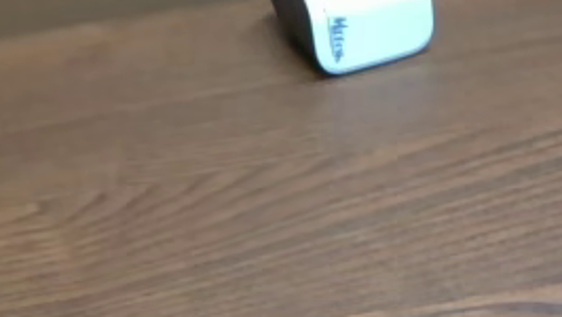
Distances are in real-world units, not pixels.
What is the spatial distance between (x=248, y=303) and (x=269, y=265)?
25 mm

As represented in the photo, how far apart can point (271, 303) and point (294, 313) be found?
0.01 m

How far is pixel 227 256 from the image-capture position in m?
0.35

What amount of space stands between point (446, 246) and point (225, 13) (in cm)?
32.4

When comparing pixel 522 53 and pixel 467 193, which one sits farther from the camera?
pixel 522 53

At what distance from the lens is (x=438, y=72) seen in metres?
0.48

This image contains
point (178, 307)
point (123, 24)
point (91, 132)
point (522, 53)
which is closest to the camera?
point (178, 307)

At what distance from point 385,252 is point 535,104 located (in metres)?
0.16

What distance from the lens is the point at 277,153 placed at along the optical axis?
1.365ft

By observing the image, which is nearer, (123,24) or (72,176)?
(72,176)

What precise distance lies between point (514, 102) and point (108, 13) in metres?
0.37

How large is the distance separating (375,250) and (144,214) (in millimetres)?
126

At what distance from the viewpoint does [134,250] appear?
0.36m

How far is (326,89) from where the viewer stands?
471 millimetres

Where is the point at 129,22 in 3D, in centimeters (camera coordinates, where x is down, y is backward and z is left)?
(-12.1, -59.3, 13.5)

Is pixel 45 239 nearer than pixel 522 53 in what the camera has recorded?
Yes

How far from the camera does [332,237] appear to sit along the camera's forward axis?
0.35 metres

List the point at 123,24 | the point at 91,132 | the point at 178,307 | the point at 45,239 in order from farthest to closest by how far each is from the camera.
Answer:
1. the point at 123,24
2. the point at 91,132
3. the point at 45,239
4. the point at 178,307

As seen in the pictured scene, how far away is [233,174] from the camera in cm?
40.2

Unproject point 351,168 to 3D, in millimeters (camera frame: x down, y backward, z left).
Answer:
(5, -399, -39)

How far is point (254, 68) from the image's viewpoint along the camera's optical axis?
503 mm

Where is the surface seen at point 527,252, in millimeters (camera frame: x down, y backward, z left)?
(42, -336, -112)

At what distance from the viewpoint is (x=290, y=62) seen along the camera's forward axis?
0.51 meters
